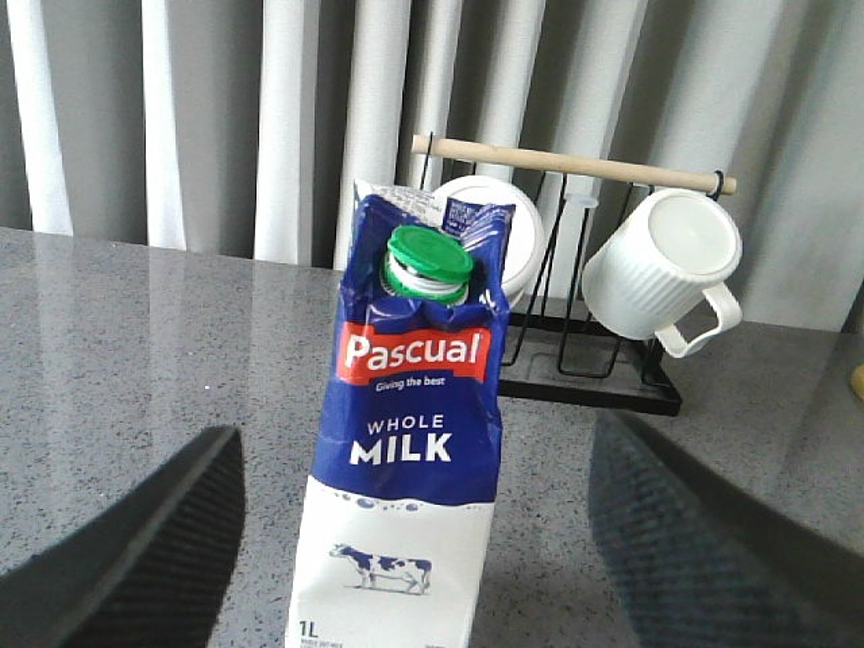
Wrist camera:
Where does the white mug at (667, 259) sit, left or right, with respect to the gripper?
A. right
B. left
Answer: A
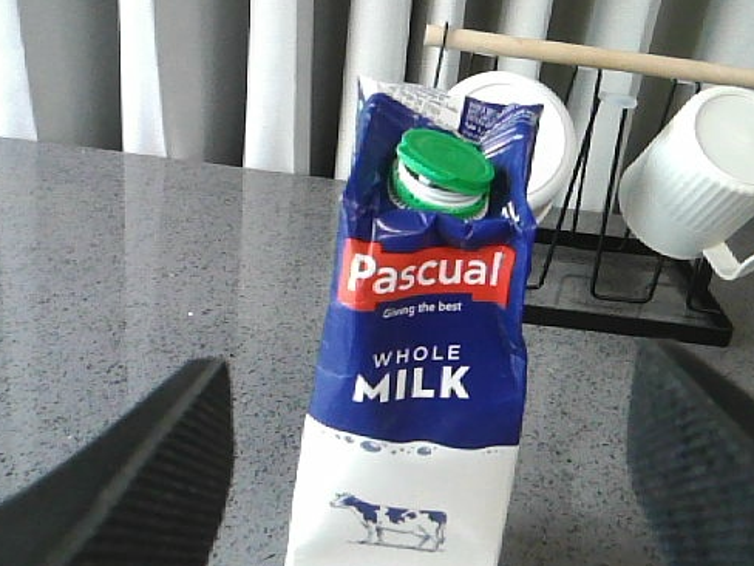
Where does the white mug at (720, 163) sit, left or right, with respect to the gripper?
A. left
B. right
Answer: B
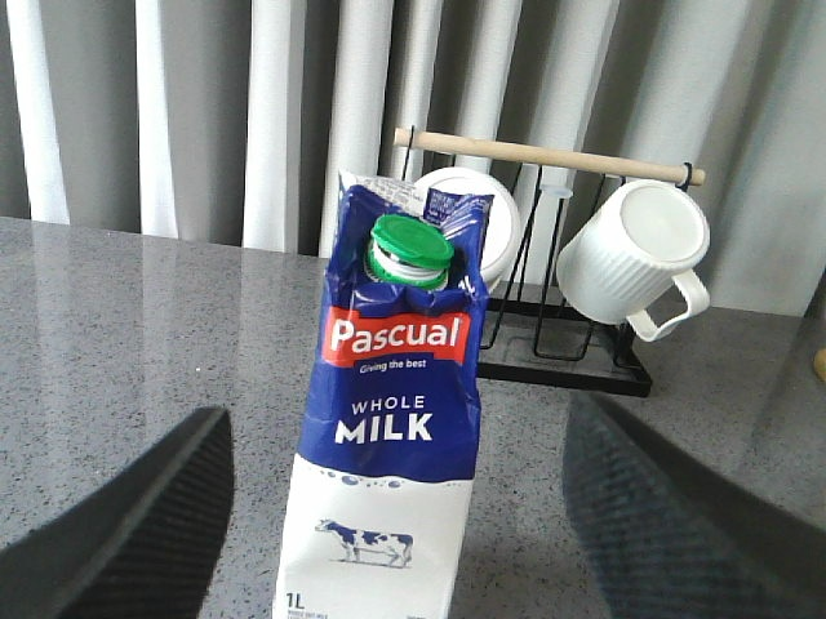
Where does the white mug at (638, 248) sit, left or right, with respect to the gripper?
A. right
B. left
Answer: A
